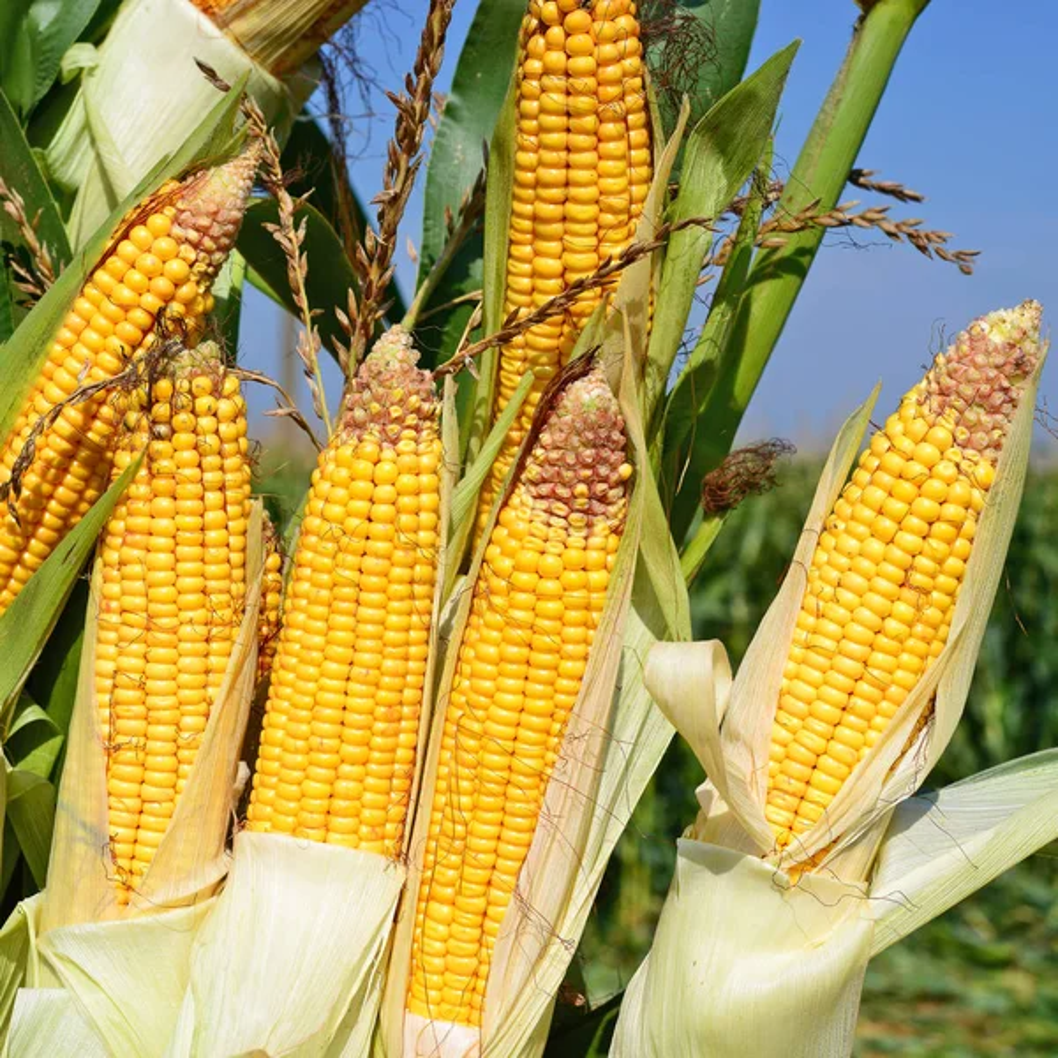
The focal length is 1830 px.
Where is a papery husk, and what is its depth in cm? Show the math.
Location: (575, 799)
Opposite edges: (475, 1053), (623, 334)
Size in the image = sqrt((623 - 475)^2 + (1053 - 334)^2) = 734 px
True size: about 21.1 cm
Depth = focal length * true size / size in the image = 1830 * 21.1 / 734 = 52.6 cm
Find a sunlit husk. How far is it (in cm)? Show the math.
Location: (866, 840)
Opposite edges: (707, 1057), (1035, 379)
Size in the image = sqrt((1035 - 707)^2 + (1057 - 379)^2) = 753 px
True size: about 21.0 cm
Depth = focal length * true size / size in the image = 1830 * 21.0 / 753 = 51.0 cm
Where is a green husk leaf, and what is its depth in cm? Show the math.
Location: (494, 265)
Opposite edges: (469, 459), (512, 81)
Size in the image = sqrt((512 - 469)^2 + (459 - 81)^2) = 380 px
True size: about 11.6 cm
Depth = focal length * true size / size in the image = 1830 * 11.6 / 380 = 55.9 cm
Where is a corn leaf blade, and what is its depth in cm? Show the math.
Location: (709, 198)
Opposite edges: (646, 406), (794, 43)
Size in the image = sqrt((794 - 646)^2 + (406 - 43)^2) = 392 px
True size: about 11.8 cm
Depth = focal length * true size / size in the image = 1830 * 11.8 / 392 = 55.1 cm
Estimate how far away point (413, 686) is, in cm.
51.8
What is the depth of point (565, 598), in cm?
51.1
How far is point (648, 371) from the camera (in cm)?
54.4
